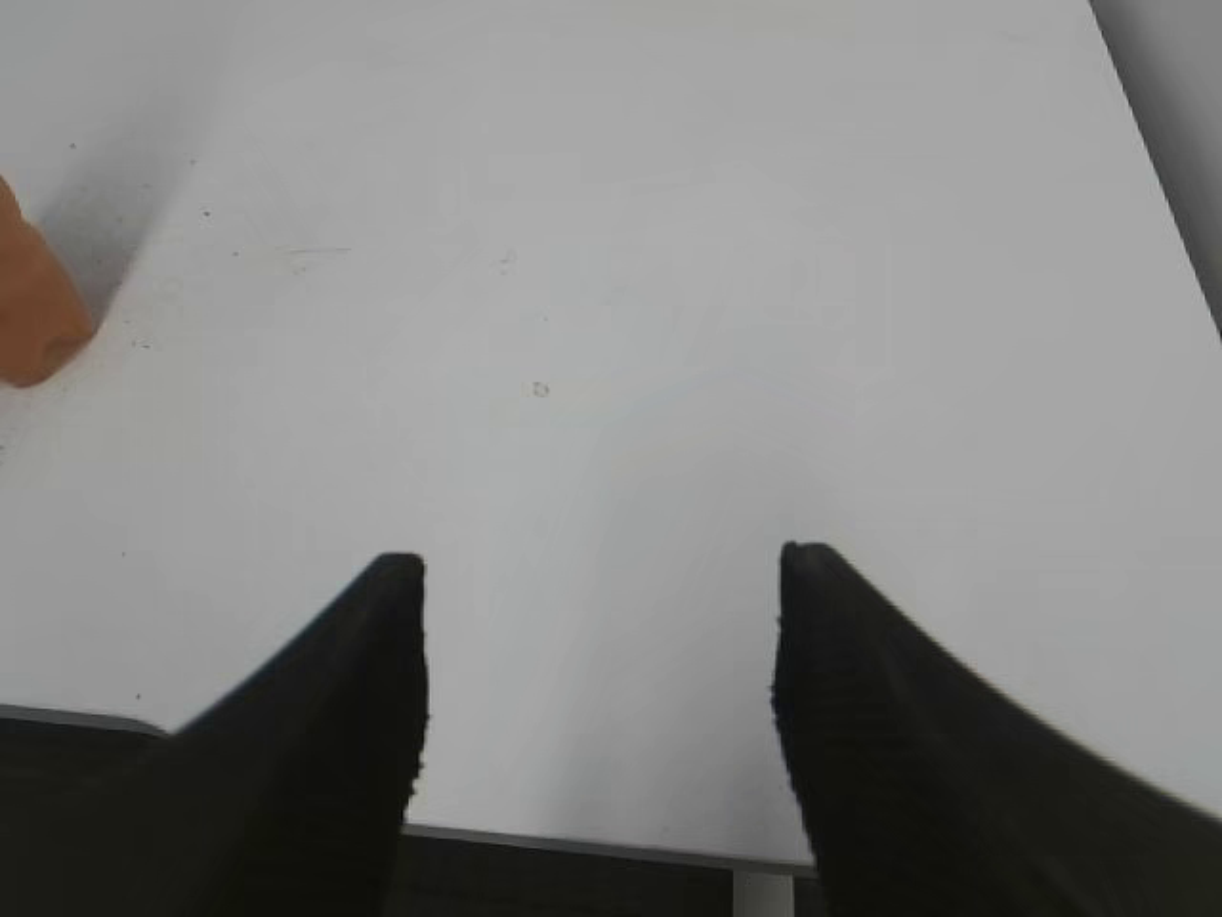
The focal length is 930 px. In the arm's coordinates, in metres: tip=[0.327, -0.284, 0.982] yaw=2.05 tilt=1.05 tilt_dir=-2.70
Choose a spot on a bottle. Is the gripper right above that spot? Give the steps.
Bottle: pixel (29, 308)
Spot straight below the gripper: (555, 901)
Gap right in the picture: about -0.212 m
Gap up in the picture: about 0.208 m
Picture right, in the arm's axes = (cos(yaw), sin(yaw)) = (cos(2.05), sin(2.05)) = (-0.461, 0.887)
Picture up, in the arm's axes = (-sin(yaw), cos(yaw)) = (-0.887, -0.461)
Move = gap right * picture right + gap up * picture up = -0.212 * (-0.461, 0.887) + 0.208 * (-0.887, -0.461) = (-0.087, -0.284) m
New position = tip + move = (0.327, -0.284) + (-0.087, -0.284) = (0.240, -0.568) m
Length of the move = sqrt((-0.087)^2 + (-0.284)^2) = 0.297 m
Lined up (within 0.02 m)? 0.297 >= 0.02, so no
